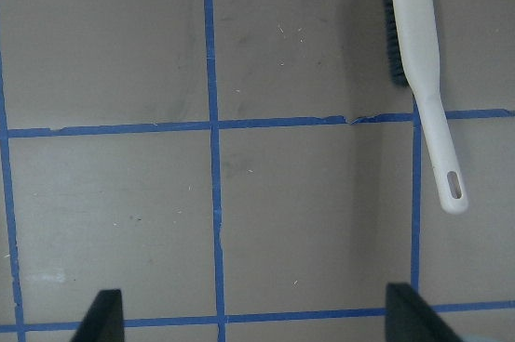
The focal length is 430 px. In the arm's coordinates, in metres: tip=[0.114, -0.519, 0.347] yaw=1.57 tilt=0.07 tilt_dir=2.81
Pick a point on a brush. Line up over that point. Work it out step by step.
Brush: at (413, 42)
Where the gripper would land: (225, 177)
Error right in the picture ≈ 0.194 m
Error up in the picture ≈ 0.143 m
Picture right, in the arm's axes = (cos(yaw), sin(yaw)) = (cos(1.57), sin(1.57)) = (0.001, 1.000)
Picture up, in the arm's axes = (-sin(yaw), cos(yaw)) = (-1.000, 0.001)
Move = error right · picture right + error up · picture up = 0.194 · (0.001, 1.000) + 0.143 · (-1.000, 0.001) = (-0.143, 0.194) m
Goal = tip + move = (0.114, -0.519) + (-0.143, 0.194) = (-0.029, -0.325) m
Length of the move = √((-0.143)² + 0.194²) = 0.241 m
Lined up to begin with (within 0.02 m)? 0.241 ≥ 0.02, so no
